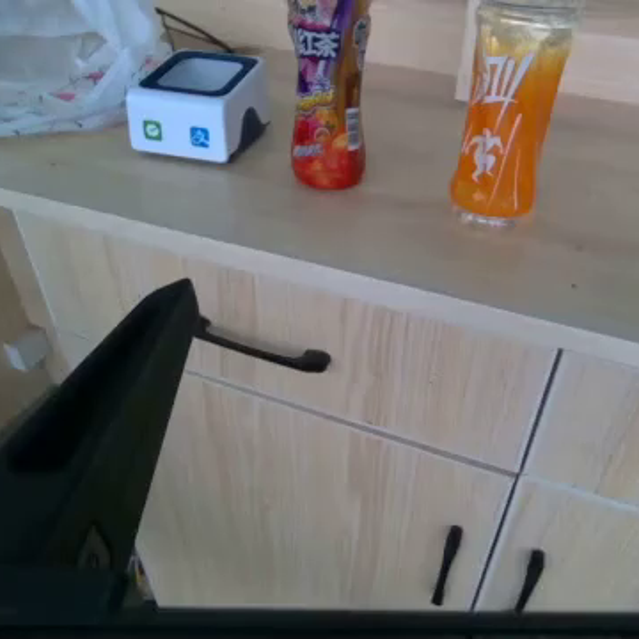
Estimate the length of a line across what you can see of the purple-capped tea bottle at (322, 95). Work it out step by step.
Physical span ~ 5.0 cm
Endpoints: (297, 95), (361, 95)
Span in pixels = 361 - 297 = 64 px
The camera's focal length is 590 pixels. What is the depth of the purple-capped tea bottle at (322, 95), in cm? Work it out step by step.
Depth = focal length * physical span / span in pixels = 590 * 5.0 / 64 = 46.1 cm
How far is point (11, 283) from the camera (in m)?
1.364
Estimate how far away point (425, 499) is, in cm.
53.4
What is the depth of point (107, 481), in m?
0.078
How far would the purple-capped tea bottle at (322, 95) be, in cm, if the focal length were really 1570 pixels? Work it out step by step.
Depth = focal length * physical span / span in pixels = 1570 * 5.0 / 64 = 122.7 cm
